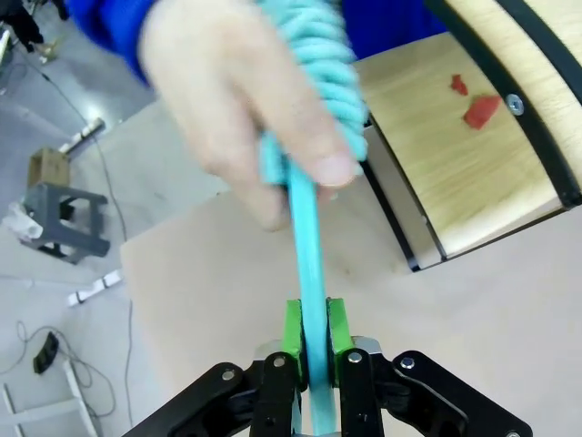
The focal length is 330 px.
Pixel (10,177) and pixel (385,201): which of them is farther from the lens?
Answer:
Pixel (10,177)
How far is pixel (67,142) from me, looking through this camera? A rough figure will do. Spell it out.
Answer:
One hundred seventy-five centimetres
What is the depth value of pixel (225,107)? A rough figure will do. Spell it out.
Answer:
Thirteen centimetres
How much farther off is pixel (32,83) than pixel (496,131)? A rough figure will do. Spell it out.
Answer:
One hundred eighty-one centimetres
